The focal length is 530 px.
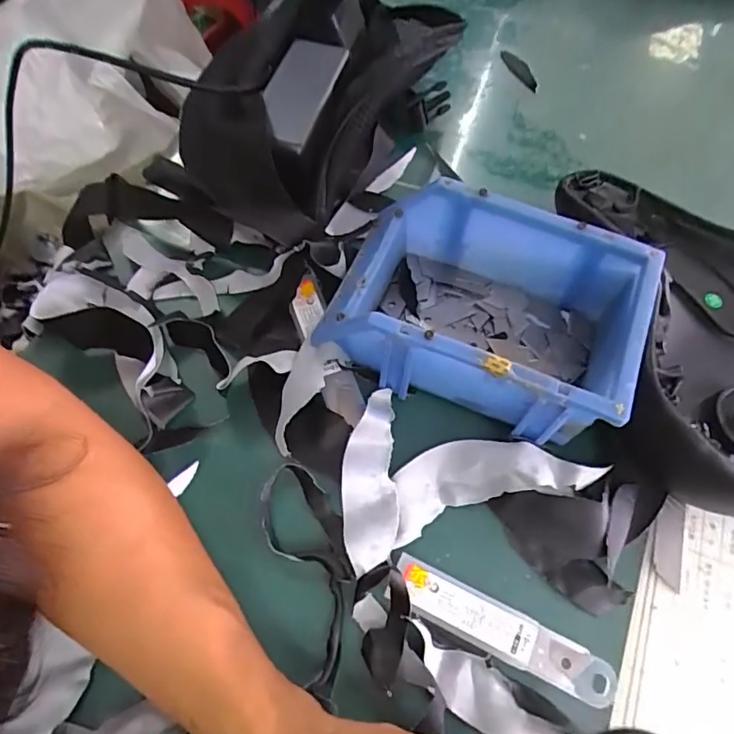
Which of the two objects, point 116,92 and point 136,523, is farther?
point 116,92

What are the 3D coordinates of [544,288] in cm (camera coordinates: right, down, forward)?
(12.3, -5.5, 36.5)

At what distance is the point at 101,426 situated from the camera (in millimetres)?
280

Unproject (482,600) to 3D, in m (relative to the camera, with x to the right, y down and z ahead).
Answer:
(0.062, 0.125, 0.281)

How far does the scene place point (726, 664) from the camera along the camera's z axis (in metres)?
0.280

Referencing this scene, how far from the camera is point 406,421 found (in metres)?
0.336

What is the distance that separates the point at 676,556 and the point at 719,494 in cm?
4.5

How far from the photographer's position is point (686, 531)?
310 millimetres

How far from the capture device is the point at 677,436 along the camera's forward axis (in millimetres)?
276

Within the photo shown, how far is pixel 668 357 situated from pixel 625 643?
158 millimetres

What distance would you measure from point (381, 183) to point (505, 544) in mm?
292

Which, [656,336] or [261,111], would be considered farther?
[261,111]

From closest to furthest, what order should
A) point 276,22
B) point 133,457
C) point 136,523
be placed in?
point 136,523
point 133,457
point 276,22

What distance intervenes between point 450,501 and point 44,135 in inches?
36.97

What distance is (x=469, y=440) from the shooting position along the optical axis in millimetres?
327

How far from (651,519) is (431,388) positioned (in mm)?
151

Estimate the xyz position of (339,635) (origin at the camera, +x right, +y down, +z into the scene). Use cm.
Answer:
(-1.5, 14.3, 28.0)

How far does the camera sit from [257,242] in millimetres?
393

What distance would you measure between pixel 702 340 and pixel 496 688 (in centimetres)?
22.9

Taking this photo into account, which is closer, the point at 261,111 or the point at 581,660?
the point at 581,660

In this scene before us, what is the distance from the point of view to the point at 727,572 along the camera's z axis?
0.302 m

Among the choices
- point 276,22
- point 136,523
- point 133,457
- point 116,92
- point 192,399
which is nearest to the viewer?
point 136,523

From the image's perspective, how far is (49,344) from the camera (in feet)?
1.145
